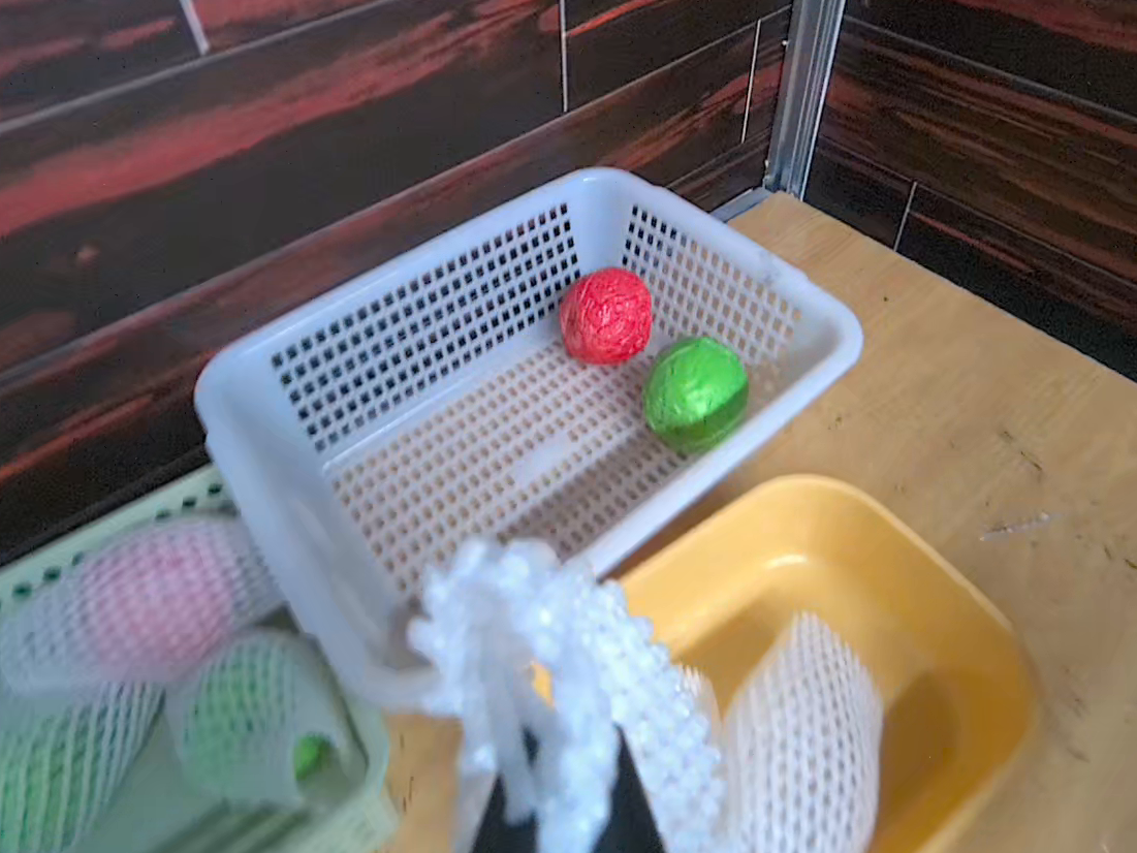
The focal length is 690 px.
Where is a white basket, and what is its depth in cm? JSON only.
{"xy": [409, 421], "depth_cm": 51.3}
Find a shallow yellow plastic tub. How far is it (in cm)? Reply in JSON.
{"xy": [801, 546], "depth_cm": 41.8}
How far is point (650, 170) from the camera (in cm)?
60.6
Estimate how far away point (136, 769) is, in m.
0.365
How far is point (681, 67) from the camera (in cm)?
56.0
